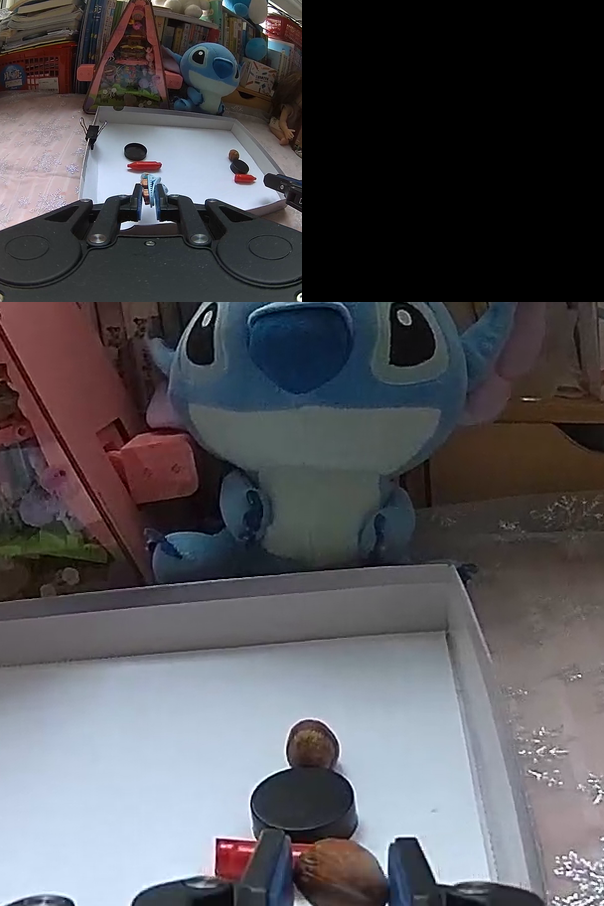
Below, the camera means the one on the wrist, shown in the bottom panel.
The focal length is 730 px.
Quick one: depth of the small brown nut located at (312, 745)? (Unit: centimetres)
24.9 cm

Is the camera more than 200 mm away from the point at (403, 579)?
yep

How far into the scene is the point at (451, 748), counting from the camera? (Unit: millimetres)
262 mm

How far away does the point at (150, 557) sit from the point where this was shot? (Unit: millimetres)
394 mm

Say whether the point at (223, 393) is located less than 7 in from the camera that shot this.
nope

